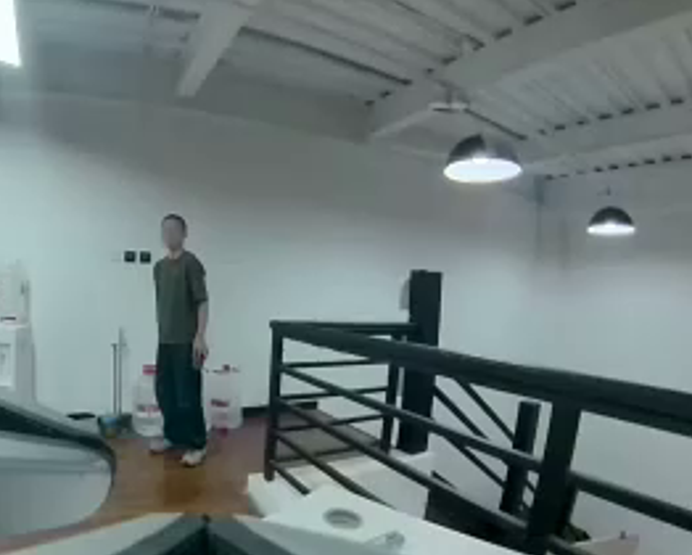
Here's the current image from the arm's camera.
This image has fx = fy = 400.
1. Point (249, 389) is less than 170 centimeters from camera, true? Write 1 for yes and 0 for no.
0
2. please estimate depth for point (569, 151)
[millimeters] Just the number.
4918
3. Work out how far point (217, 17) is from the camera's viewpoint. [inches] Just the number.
88.3
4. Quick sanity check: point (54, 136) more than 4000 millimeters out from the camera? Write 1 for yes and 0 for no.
0
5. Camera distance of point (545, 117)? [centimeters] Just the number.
464.0
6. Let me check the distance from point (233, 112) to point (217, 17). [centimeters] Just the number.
111.9
